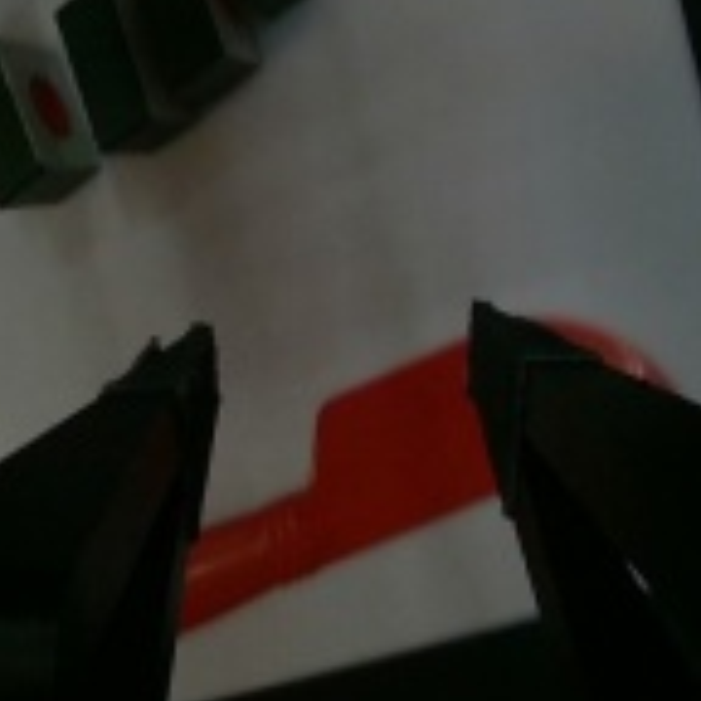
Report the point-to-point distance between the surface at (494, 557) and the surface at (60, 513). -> It comes to 19.2 cm.
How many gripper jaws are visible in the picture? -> There are two gripper jaws visible.
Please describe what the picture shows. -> The picture shows a red plastic object with a handle lying on a pale surface between two dark gripper jaws, with dark green and grey blocks at the upper left.
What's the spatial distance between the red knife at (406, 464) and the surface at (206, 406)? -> Roughly 12.7 cm.
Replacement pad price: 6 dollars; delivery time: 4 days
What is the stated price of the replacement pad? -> 6 dollars
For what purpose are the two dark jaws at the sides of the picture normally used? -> They are normally used to grasp and hold objects.
